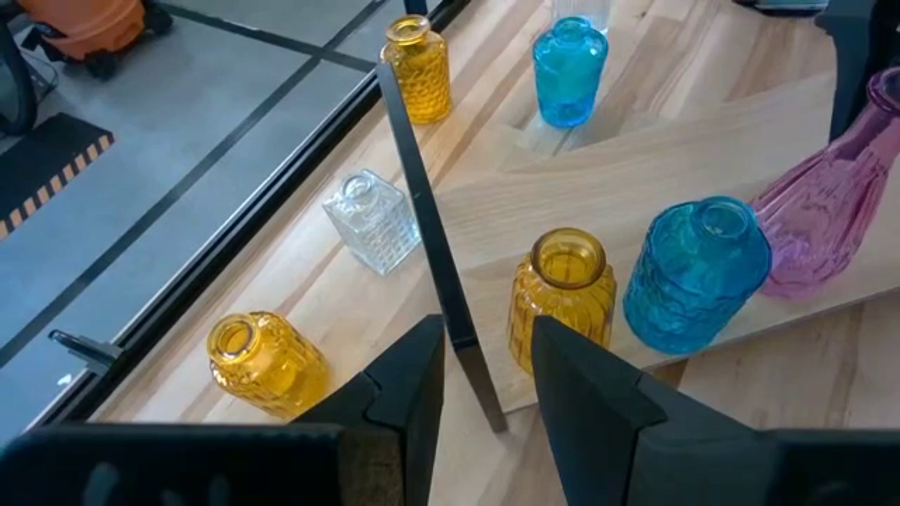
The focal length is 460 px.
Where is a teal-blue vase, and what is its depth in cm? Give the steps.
Pixel: (705, 260)
Opposite edges: (648, 232), (737, 310)
Span in pixels = sqrt((737 - 648)^2 + (310 - 232)^2) = 118 px
True span ≈ 6.2 cm
Distance from the camera = focal length * true span / span in pixels = 460 * 6.2 / 118 = 24.2 cm
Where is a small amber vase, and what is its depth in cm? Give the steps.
Pixel: (564, 286)
Opposite edges: (511, 296), (614, 307)
Span in pixels = sqrt((614 - 511)^2 + (307 - 296)^2) = 104 px
True span ≈ 5.3 cm
Distance from the camera = focal length * true span / span in pixels = 460 * 5.3 / 104 = 23.4 cm
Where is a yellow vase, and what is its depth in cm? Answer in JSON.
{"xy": [414, 51], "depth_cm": 44.8}
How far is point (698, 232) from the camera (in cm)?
23.2
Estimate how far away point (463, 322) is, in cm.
18.7
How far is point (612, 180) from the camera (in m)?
0.383
